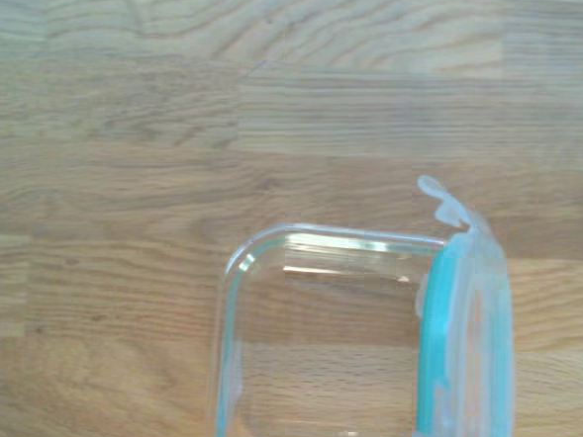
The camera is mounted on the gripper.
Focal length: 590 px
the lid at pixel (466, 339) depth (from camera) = 31.9 cm.
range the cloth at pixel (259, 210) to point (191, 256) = Not visible.
